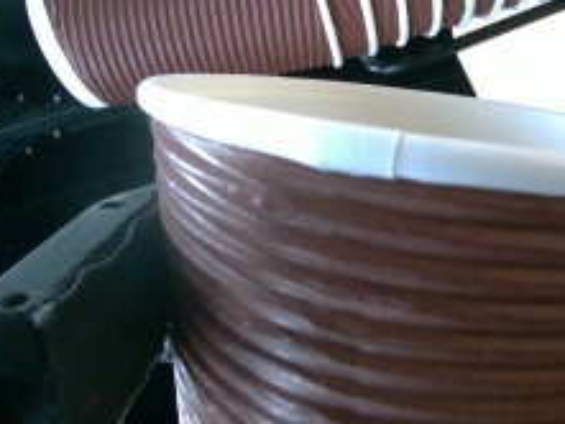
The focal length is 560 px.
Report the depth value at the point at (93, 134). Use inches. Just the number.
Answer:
61.5
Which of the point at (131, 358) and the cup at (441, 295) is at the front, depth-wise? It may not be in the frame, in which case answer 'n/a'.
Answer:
cup at (441, 295)
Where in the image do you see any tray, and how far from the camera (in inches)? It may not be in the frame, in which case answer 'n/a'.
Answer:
n/a
